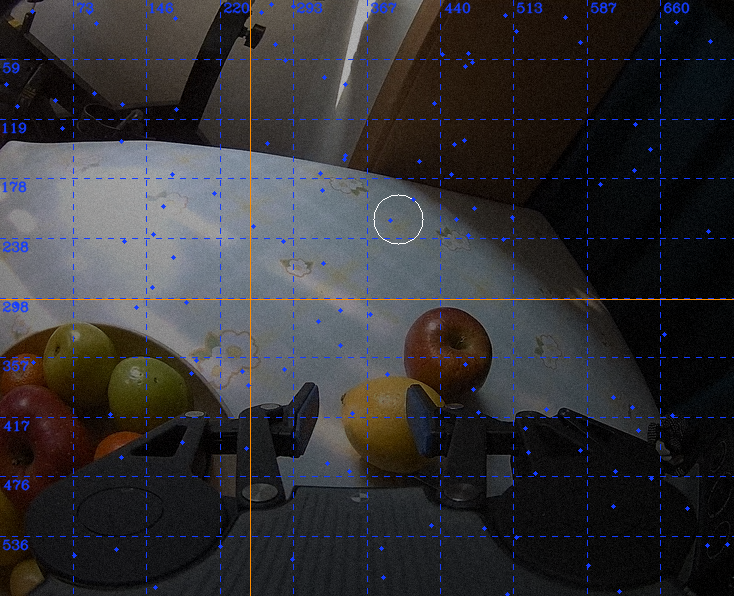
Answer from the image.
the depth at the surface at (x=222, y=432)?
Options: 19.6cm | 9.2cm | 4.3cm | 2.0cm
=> 9.2cm
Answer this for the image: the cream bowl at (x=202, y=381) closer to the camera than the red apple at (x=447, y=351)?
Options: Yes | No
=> Yes
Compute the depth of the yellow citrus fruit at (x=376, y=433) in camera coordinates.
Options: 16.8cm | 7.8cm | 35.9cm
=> 16.8cm
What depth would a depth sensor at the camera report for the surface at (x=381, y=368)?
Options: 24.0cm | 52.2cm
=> 24.0cm
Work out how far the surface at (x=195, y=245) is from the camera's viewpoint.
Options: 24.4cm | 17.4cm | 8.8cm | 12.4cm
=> 24.4cm
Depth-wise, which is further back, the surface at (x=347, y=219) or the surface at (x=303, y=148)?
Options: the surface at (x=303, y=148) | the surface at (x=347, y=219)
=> the surface at (x=303, y=148)
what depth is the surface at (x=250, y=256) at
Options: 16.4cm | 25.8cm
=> 25.8cm
